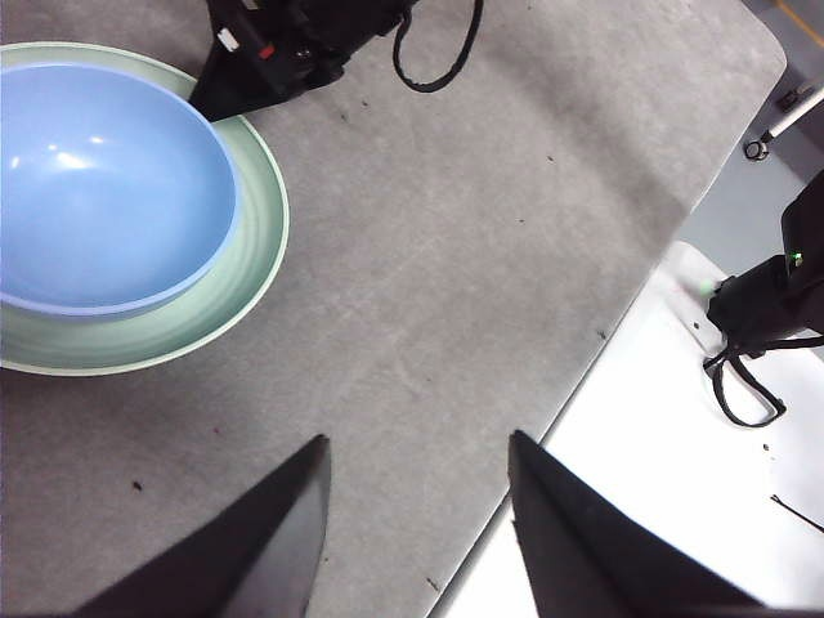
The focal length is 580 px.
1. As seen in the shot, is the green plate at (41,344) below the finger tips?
No.
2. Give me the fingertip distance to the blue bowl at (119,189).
0.280 m.
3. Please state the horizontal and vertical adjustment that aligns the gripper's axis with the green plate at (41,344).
0.171 m to the left and 0.035 m down.
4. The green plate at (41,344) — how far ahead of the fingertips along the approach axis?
0.135 m.
